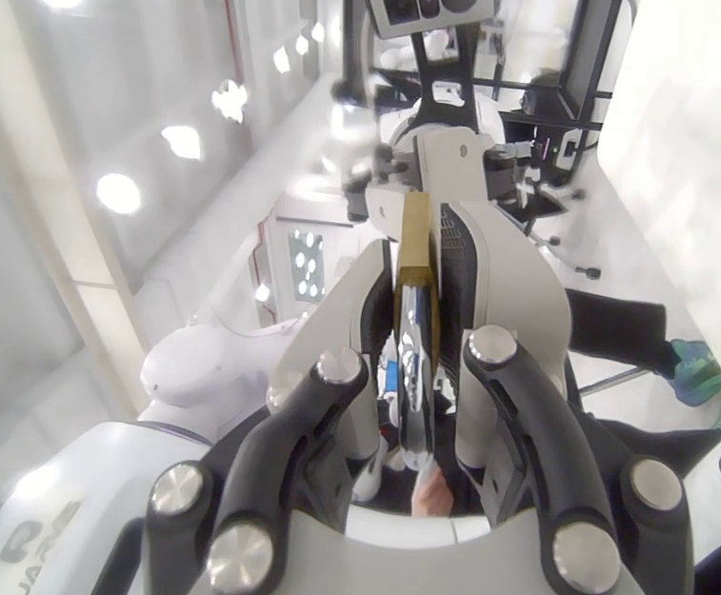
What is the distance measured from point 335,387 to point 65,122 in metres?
4.44

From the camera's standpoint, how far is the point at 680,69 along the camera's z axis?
33.0 cm

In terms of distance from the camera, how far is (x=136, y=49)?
394.8cm

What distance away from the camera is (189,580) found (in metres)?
0.07

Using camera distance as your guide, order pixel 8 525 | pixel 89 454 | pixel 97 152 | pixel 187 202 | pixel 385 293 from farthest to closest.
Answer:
pixel 187 202
pixel 97 152
pixel 89 454
pixel 8 525
pixel 385 293

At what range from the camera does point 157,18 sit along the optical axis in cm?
400.5

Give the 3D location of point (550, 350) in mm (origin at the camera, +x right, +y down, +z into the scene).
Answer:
(40, 12, 95)

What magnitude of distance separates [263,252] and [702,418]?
4.73 meters

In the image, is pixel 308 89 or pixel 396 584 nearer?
pixel 396 584

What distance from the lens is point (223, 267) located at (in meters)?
4.74

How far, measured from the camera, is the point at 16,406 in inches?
164.00

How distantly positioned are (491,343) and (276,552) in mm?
50

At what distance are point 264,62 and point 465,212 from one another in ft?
18.62

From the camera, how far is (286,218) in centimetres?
536.5

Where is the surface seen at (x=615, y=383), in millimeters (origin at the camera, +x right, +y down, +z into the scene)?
(797, 276, 1374)

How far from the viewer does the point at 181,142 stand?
4.60m

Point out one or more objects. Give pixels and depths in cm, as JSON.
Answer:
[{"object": "lock", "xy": [416, 235], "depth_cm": 11.5}]

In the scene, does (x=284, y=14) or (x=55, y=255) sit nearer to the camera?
(x=55, y=255)
